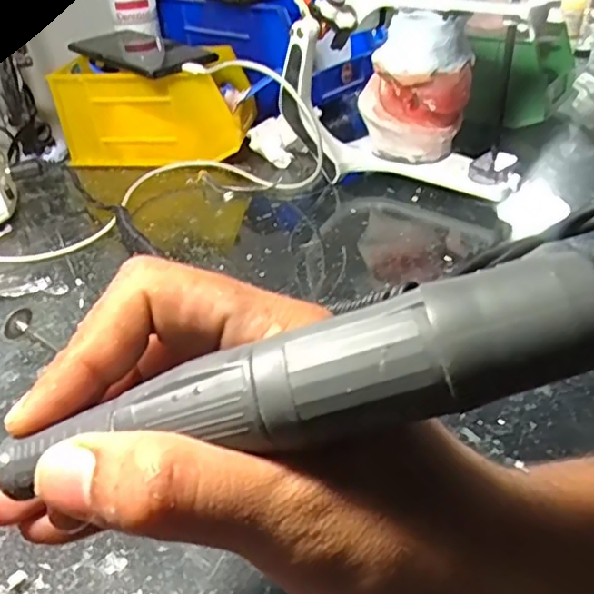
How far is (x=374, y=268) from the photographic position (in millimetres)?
572

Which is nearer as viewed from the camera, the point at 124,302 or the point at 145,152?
the point at 124,302

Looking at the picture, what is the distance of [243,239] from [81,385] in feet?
1.029

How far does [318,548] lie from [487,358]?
0.055 m

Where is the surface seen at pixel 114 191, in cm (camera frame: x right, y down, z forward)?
(-16.7, -9.7, 55.1)

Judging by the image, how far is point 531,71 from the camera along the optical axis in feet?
1.885

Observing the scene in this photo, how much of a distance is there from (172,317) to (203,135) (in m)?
0.438

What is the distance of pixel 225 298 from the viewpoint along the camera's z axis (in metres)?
0.153

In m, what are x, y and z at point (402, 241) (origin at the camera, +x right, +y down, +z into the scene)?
(0.094, -0.050, 0.536)

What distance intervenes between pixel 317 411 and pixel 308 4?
1.319 ft

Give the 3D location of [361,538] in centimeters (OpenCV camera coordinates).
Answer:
(1.5, 5.4, 13.6)

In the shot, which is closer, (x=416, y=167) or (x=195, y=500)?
(x=195, y=500)

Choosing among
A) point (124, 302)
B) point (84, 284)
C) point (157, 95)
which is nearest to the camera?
point (124, 302)

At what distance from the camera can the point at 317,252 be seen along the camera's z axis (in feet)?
1.427

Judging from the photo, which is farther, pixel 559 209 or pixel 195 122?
pixel 559 209

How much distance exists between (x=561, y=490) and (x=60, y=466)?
0.133 metres

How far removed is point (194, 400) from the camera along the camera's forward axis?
13.4cm

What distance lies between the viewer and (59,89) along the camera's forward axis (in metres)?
0.539

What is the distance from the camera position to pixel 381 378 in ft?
0.404

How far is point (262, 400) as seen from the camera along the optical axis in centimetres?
12.8

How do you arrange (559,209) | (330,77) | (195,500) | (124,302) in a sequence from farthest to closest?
(559,209), (330,77), (124,302), (195,500)

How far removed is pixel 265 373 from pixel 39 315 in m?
0.302

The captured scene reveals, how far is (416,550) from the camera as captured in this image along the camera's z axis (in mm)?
140
